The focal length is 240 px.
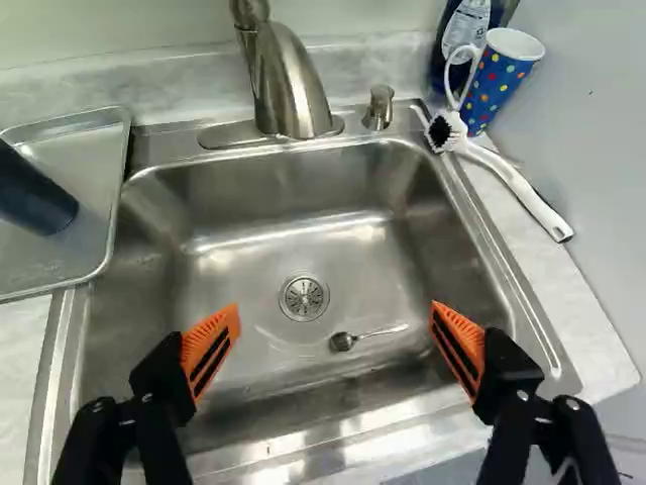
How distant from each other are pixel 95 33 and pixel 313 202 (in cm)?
42.4

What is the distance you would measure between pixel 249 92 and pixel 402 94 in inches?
11.97

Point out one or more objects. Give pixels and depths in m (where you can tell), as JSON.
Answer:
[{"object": "dotted blue mug", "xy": [494, 87], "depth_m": 0.369}, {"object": "small metal knob", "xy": [380, 106], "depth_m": 0.417}, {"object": "dark cup", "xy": [33, 195]}, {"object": "drain", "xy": [304, 298], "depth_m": 0.532}, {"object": "metal tray", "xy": [76, 249], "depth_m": 0.316}, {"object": "faucet", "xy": [287, 87], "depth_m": 0.193}]

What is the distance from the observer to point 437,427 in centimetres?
26.5

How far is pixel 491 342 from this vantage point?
0.411 feet

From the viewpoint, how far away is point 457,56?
1.313 ft

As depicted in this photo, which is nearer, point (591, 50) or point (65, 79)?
point (591, 50)

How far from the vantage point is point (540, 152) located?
0.38 meters

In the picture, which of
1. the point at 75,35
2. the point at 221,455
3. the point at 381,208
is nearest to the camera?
the point at 221,455

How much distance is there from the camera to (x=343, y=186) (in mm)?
516

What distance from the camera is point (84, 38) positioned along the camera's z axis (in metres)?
0.34

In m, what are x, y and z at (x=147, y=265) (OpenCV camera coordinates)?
(-0.308, 0.021, 0.400)

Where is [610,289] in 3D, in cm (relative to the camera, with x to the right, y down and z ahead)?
(38.6, 5.1, 32.4)

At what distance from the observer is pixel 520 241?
37.0cm

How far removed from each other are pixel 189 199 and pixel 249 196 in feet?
0.36

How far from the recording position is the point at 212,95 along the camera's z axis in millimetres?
429

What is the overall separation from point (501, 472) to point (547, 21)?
1.802 feet

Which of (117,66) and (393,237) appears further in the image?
(393,237)
